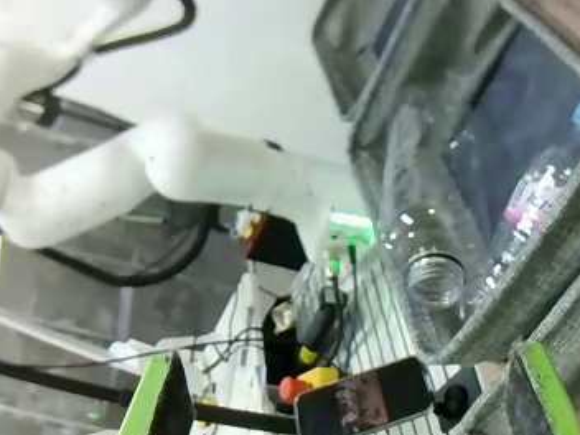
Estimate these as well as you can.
larger camera distance the surface at (556, 234) or the surface at (409, 360):
surface at (409, 360)
the surface at (465, 422) / the surface at (360, 279) distance (centimetres):
65.3
depth reading for the surface at (442, 358) (centimetres):
37.6
